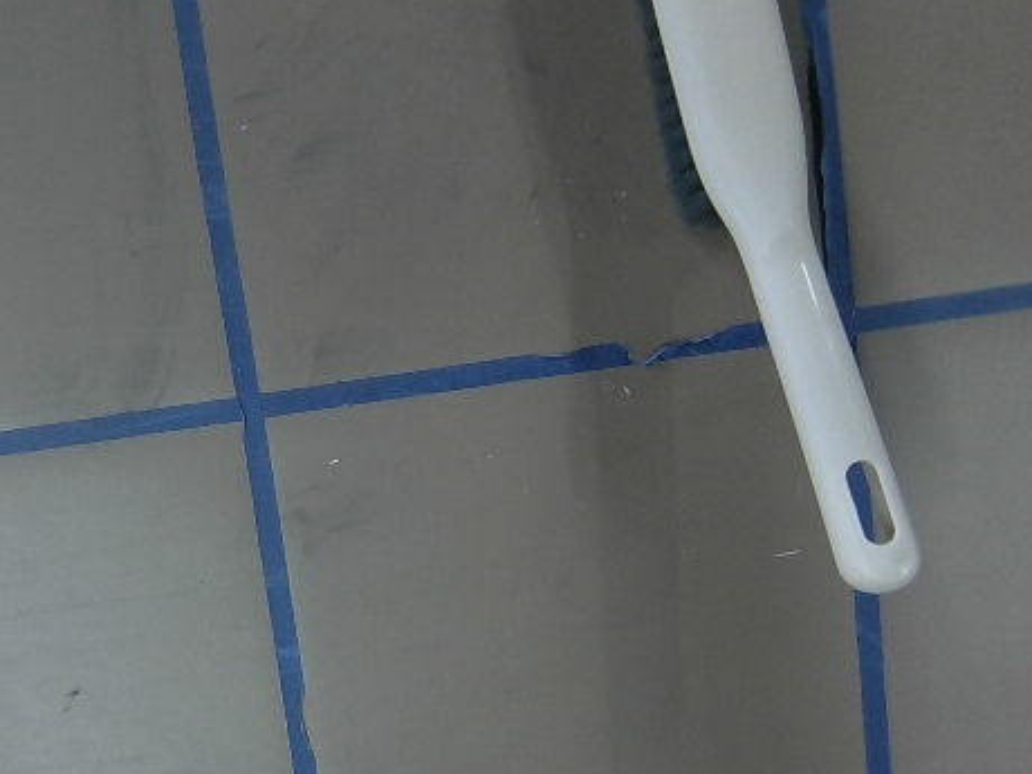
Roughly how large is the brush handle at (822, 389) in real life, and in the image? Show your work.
Actual span ≈ 12.1 cm
Opposite edges: (773, 242), (890, 591)
Span in the image = √((890 - 773)² + (591 - 242)²) = 368 px
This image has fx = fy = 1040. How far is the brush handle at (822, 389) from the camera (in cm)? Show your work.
Distance = focal length × actual span / span in the image = 1040 × 12.1 / 368 = 34.2 cm
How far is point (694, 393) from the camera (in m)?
0.414
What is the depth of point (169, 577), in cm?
43.3
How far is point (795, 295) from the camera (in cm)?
34.6
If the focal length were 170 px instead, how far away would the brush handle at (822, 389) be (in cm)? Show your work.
Distance = focal length × actual span / span in the image = 170 × 12.1 / 368 = 5.6 cm
